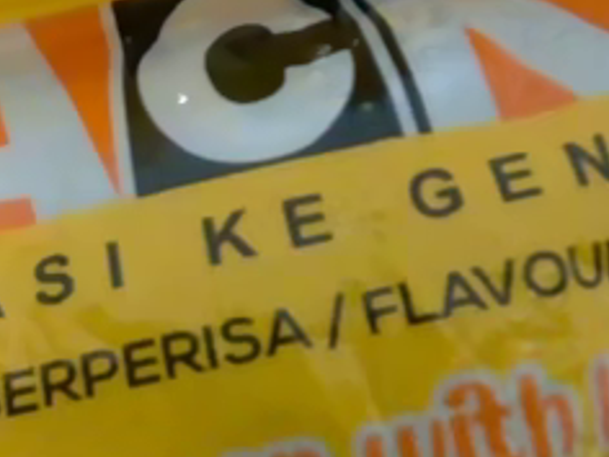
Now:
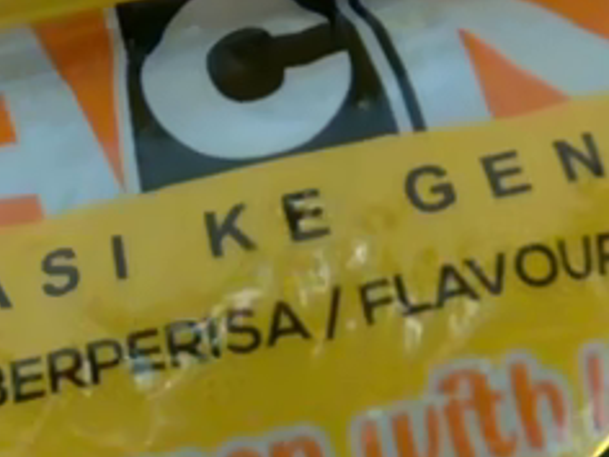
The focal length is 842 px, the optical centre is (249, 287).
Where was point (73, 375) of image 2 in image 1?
moved
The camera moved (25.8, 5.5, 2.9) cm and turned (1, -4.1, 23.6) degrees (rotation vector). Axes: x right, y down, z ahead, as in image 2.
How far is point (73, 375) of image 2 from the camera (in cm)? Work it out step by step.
In image 1: it moved, so can't triangulate
Depth by eye: about 6.4 cm
